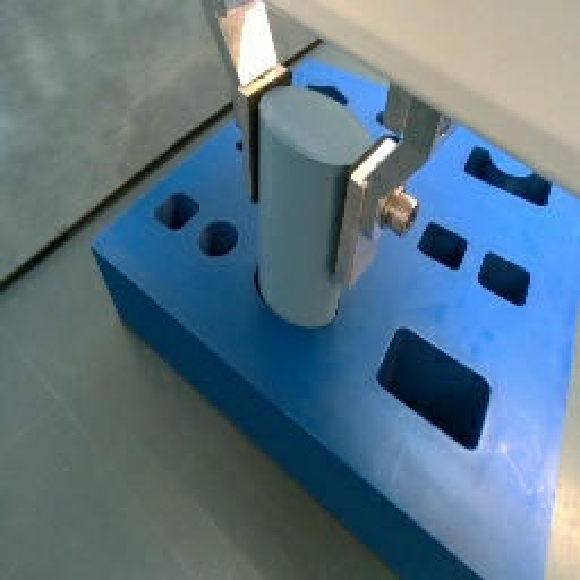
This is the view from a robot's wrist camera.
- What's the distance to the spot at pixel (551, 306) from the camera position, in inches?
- 6.8 inches
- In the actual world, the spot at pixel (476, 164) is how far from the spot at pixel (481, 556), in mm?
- 208 millimetres
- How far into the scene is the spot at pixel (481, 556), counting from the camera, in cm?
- 11.8 centimetres
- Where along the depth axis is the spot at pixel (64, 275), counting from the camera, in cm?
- 25.4 centimetres
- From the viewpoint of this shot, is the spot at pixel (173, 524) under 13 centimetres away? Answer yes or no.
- no
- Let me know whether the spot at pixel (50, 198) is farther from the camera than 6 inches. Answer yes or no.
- yes
